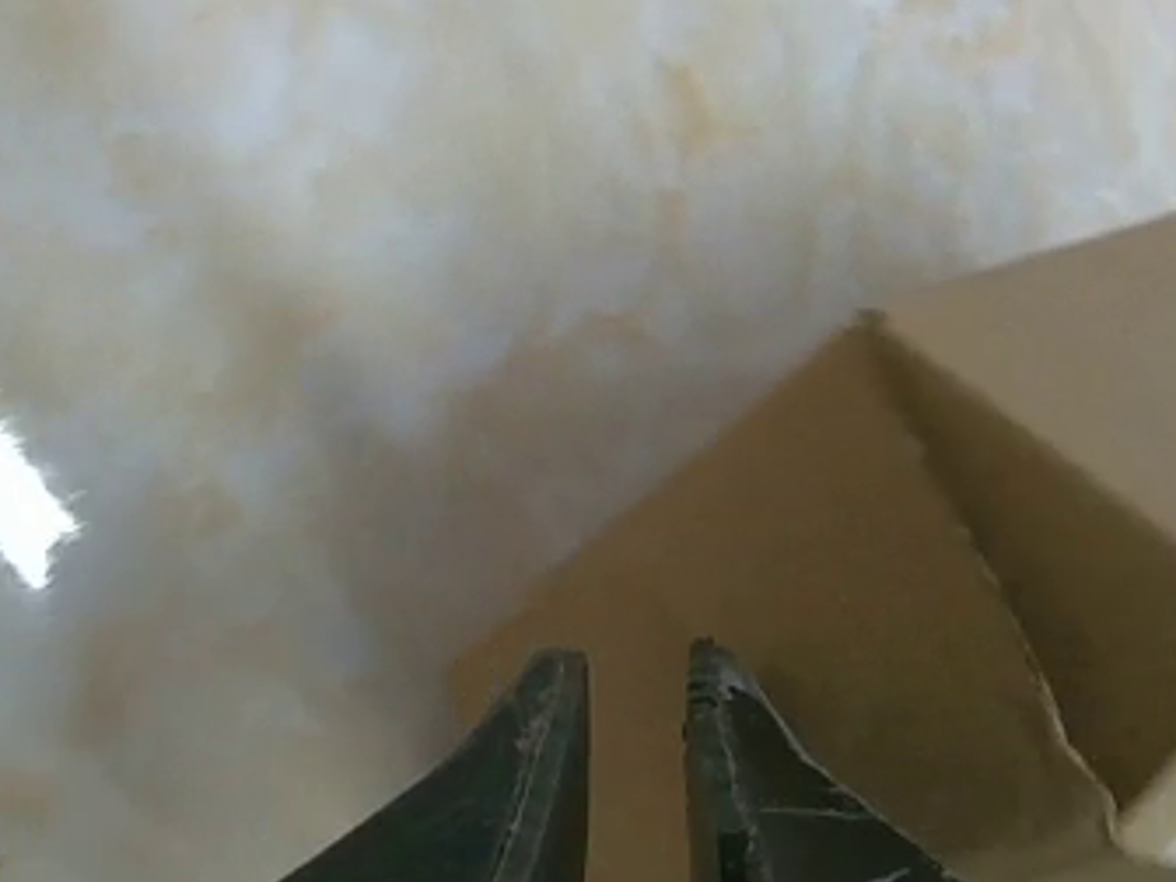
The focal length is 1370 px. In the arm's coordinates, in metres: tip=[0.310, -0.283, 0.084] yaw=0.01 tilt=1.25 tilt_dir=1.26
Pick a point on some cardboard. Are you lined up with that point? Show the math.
Cardboard: at (1006, 537)
Spot straight below the gripper: (315, 725)
Error right in the picture: about 0.011 m
Error up in the picture: about 0.011 m
Picture right, in the arm's axes = (cos(yaw), sin(yaw)) = (cos(0.01), sin(0.01)) = (1.000, 0.010)
Picture up, in the arm's axes = (-sin(yaw), cos(yaw)) = (-0.010, 1.000)
Move = error right * picture right + error up * picture up = 0.011 * (1.000, 0.010) + 0.011 * (-0.010, 1.000) = (0.011, 0.011) m
Goal = tip + move = (0.310, -0.283) + (0.011, 0.011) = (0.321, -0.272) m
Length of the move = sqrt(0.011^2 + 0.011^2) = 0.016 m
Lined up (within 0.02 m)? 0.016 < 0.02, so yes
